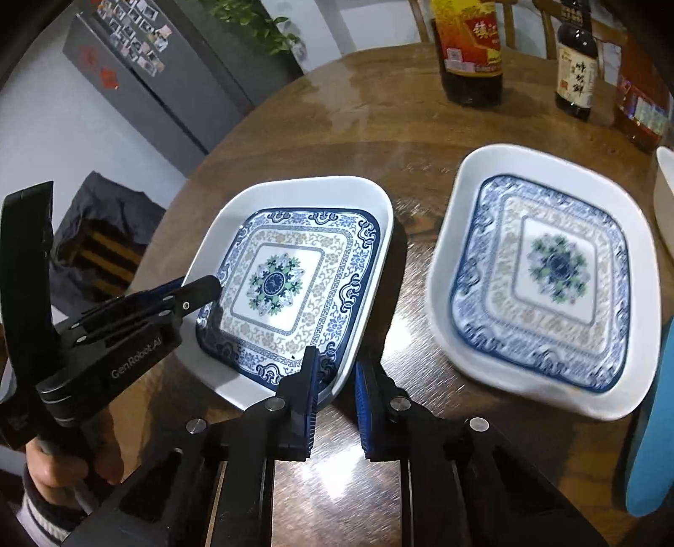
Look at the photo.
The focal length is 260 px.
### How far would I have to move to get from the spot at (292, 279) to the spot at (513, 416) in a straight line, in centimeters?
About 14.6 centimeters apart.

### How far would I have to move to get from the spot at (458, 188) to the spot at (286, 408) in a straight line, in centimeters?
About 13.6 centimeters apart.

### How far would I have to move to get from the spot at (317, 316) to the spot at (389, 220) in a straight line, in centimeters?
About 6.4 centimeters apart.

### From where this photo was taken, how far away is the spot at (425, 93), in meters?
Somewhere near 0.206 meters.

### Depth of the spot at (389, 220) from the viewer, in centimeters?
12.8 centimeters from the camera.

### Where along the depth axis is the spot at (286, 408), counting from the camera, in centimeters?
About 7.6 centimeters.

